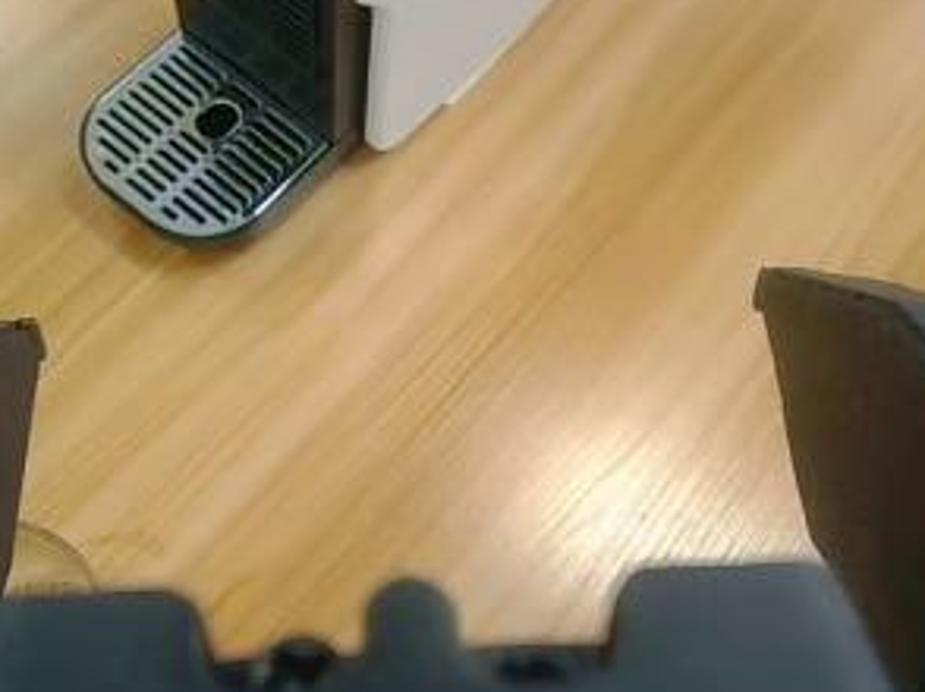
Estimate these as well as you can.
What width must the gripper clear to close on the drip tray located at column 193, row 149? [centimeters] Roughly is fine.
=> 8 centimeters
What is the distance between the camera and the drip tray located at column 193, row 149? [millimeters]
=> 373 millimeters
